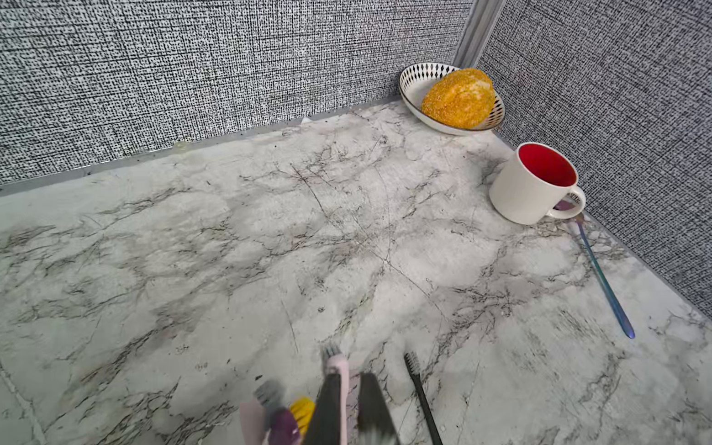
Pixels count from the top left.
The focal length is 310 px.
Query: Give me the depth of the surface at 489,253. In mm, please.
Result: 412 mm from the camera.
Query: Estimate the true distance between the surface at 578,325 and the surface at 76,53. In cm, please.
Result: I'd say 64.3 cm.
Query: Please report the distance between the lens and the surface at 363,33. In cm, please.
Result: Somewhere near 50.0 cm.
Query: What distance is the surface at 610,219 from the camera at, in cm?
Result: It's 54.2 cm away.
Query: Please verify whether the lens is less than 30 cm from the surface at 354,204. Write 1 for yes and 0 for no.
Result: 0
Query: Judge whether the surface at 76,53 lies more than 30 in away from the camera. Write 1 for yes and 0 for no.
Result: 0
